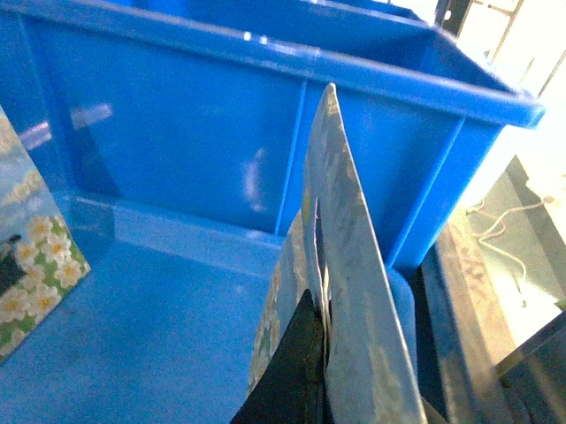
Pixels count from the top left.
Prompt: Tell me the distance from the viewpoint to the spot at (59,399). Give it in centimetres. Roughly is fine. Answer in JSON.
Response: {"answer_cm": 21}

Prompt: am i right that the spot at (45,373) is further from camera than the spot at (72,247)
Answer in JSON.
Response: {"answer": false}

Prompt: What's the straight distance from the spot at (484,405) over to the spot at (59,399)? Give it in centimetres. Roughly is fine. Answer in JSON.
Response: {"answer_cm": 25}

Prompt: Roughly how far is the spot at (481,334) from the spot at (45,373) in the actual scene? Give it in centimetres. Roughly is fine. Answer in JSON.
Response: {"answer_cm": 29}

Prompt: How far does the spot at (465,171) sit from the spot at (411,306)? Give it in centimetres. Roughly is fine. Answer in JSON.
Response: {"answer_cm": 10}

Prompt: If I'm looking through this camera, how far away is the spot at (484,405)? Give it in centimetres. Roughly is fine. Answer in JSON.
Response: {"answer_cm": 21}

